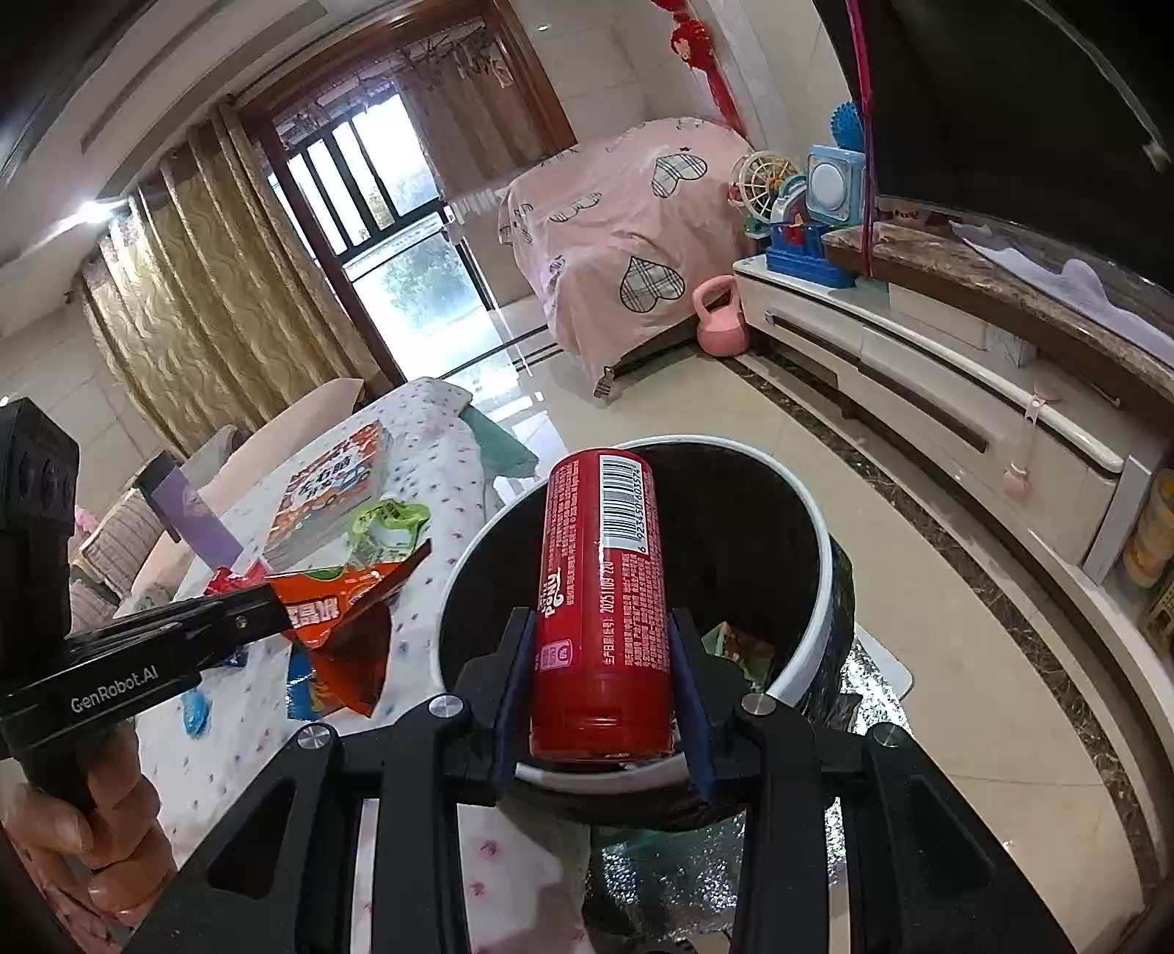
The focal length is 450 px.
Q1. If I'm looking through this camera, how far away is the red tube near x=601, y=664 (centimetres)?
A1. The red tube near x=601, y=664 sits about 9.5 centimetres away.

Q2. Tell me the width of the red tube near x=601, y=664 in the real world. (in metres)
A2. Best guess: 0.032 metres.

